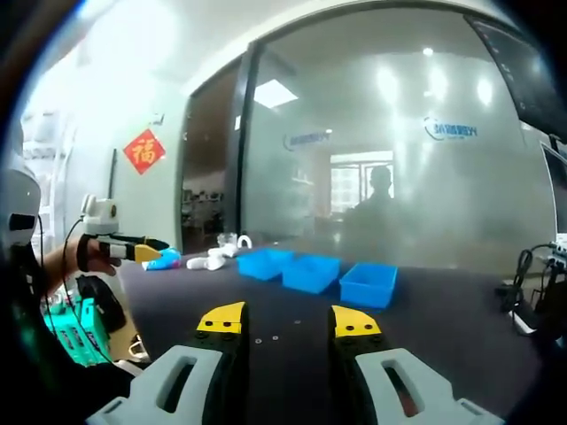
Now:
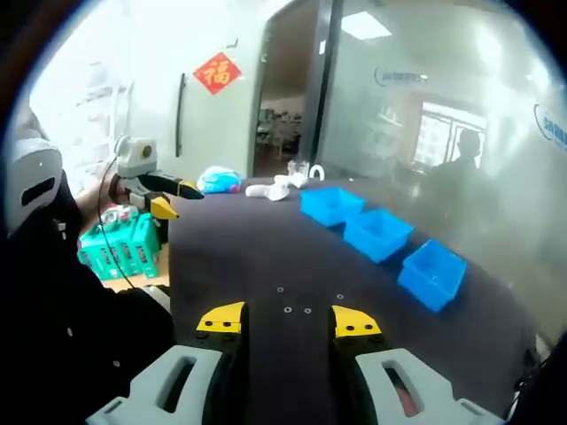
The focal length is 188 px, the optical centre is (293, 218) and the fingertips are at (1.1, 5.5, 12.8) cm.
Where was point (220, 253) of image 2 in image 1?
[181, 314]
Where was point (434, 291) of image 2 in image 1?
[377, 292]
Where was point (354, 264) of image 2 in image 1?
[300, 299]
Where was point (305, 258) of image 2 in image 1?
[256, 304]
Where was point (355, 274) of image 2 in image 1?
[303, 305]
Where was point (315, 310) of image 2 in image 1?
[282, 335]
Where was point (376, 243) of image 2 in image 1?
[314, 277]
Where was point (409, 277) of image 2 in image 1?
[350, 291]
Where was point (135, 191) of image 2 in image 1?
[115, 243]
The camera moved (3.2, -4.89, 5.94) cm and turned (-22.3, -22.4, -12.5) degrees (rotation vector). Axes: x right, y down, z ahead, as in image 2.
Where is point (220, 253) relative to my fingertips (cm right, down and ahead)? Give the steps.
Same point in image 1: (181, 314)
Lens distortion: too large to triangulate
Estimated depth ≈ 32.7 cm
Right of the camera ≈ -13.5 cm
Down from the camera ≈ 6.5 cm
Offset = (right, down, depth) − fingertips = (-13.5, 6.5, 32.7) − (1.1, 5.5, 12.8) = (-14.6, 1.0, 19.9) cm
If I closed now, would that point be between the fingertips? no
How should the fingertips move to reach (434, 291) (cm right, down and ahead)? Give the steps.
Same point in image 1: (377, 292)
Lens distortion: too large to triangulate
Estimated depth ≈ 23.3 cm
Right of the camera ≈ 23.9 cm
Down from the camera ≈ 12.3 cm
Offset = (right, down, depth) − fingertips = (23.9, 12.3, 23.3) − (1.1, 5.5, 12.8) = (22.8, 6.8, 10.5) cm
If I closed now, would that point be between the fingertips? no
